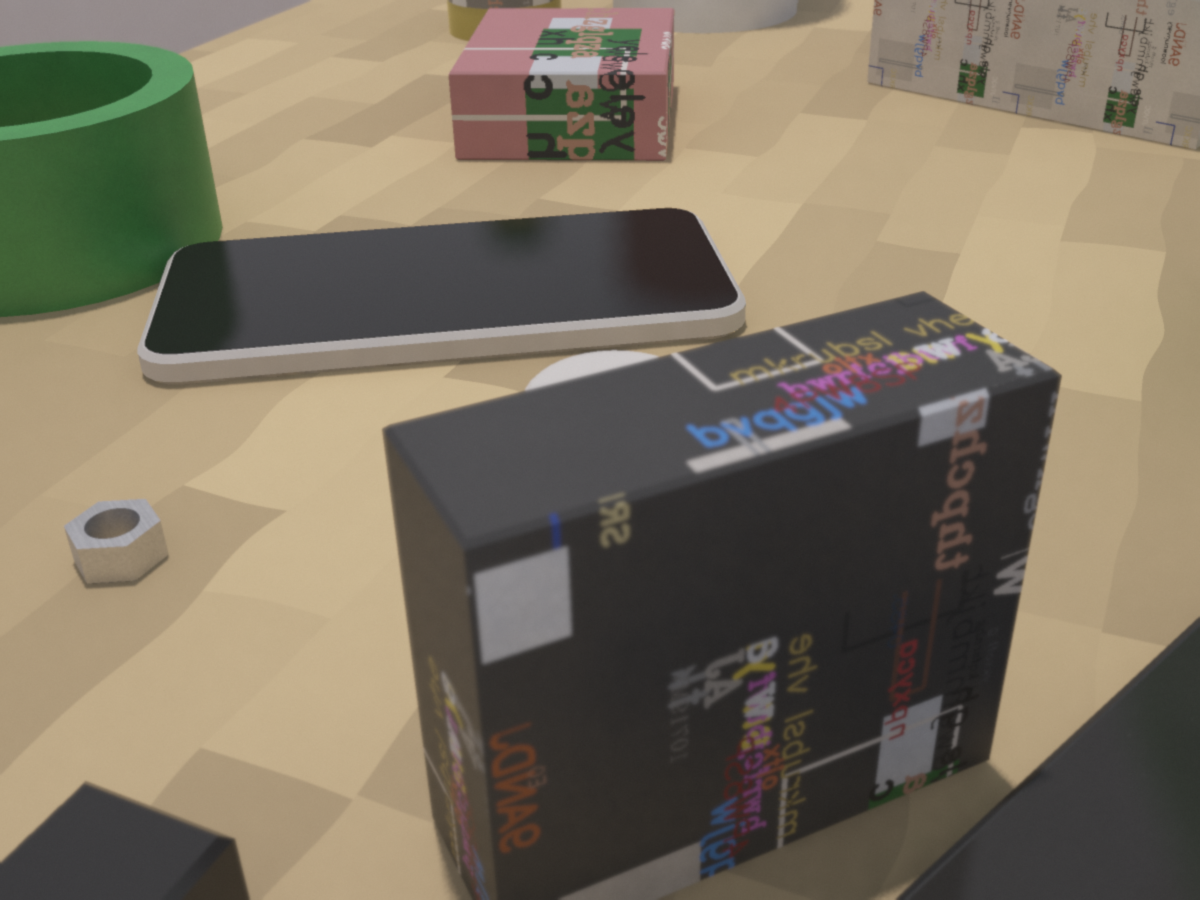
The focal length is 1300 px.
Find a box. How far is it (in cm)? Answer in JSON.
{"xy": [715, 594], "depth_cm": 15.9}
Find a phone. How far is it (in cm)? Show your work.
Position in the image: (437, 295)
Edge pixels: (148, 317), (727, 267)
Apparent size = sqrt((727 - 148)^2 + (317 - 267)^2) = 581 px
Real size ≈ 15.1 cm
Distance from the camera = focal length * real size / apparent size = 1300 * 15.1 / 581 = 33.8 cm
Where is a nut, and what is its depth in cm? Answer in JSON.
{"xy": [116, 541], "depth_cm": 24.7}
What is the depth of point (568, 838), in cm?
16.9
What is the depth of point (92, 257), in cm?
35.2
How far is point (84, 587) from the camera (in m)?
0.249
